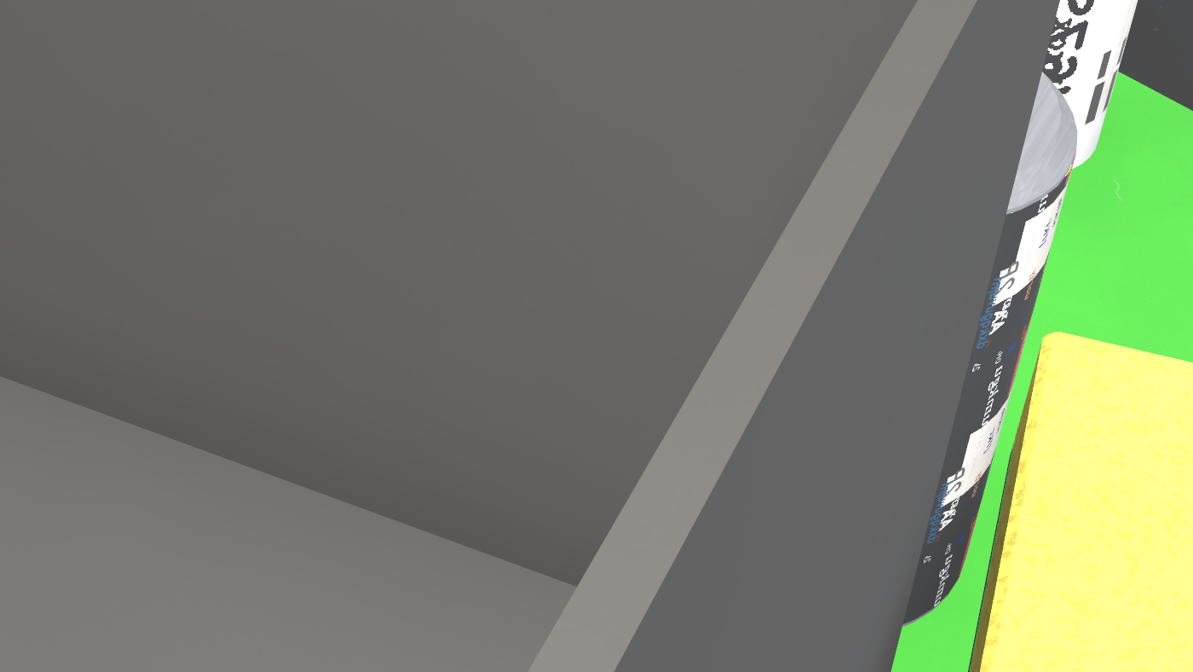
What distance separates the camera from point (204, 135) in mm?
438

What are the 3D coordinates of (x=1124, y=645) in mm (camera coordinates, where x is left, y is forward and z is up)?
(-102, 426, -60)

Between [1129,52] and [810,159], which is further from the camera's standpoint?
[1129,52]

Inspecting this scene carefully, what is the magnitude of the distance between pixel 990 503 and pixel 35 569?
214 millimetres

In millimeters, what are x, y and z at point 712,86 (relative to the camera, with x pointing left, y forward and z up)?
(-20, 382, 43)

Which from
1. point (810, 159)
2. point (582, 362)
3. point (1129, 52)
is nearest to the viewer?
point (810, 159)

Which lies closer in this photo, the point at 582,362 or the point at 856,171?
the point at 856,171

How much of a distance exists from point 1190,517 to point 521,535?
0.139 m

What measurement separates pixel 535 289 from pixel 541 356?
17 mm

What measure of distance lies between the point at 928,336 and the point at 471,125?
11.7cm

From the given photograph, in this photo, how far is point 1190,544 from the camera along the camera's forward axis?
448 millimetres

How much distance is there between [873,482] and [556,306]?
4.89 inches

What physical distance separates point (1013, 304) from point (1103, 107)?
0.200 m

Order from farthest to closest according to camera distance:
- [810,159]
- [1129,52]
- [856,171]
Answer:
[1129,52]
[810,159]
[856,171]

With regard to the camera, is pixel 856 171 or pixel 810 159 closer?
pixel 856 171

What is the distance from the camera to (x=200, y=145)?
440 mm

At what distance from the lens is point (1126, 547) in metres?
0.446

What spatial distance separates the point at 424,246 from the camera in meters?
0.433

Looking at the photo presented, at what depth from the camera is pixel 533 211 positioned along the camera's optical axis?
1.365 feet

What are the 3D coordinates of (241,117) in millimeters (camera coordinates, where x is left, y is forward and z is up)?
(69, 431, 43)

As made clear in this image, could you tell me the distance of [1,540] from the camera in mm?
474

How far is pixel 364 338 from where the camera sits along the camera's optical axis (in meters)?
0.456

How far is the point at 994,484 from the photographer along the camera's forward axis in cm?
51.4
